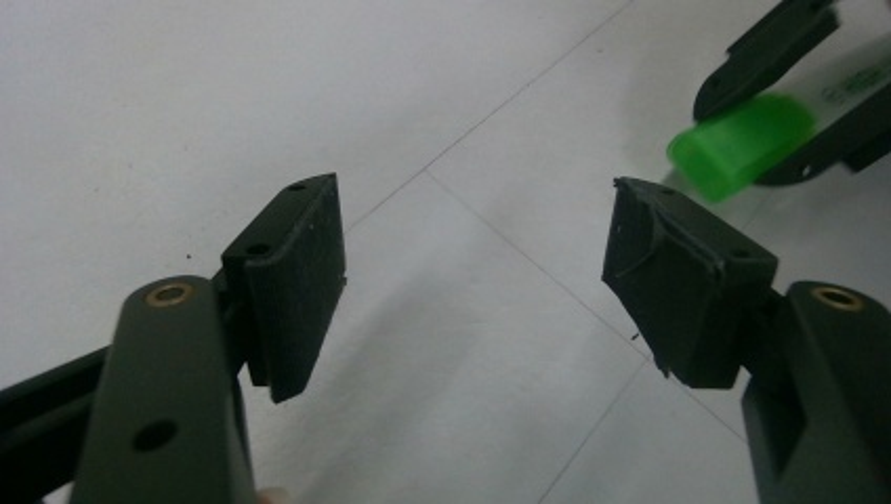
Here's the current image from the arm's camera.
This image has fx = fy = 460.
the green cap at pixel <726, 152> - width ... 0.02 m.
